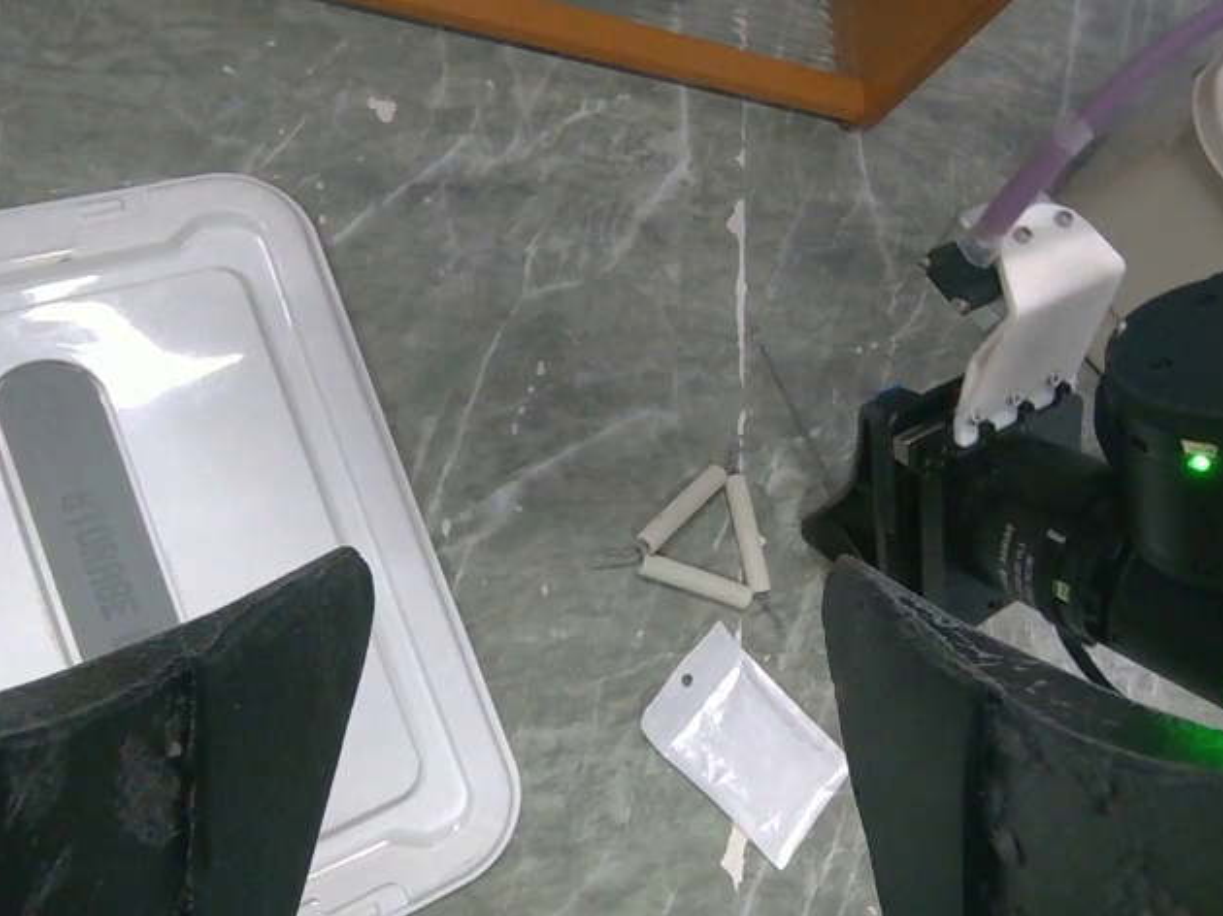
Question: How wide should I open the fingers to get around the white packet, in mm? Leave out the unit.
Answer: 57

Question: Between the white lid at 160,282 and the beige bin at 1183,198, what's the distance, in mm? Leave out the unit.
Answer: 442

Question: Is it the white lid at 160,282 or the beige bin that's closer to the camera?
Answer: white lid

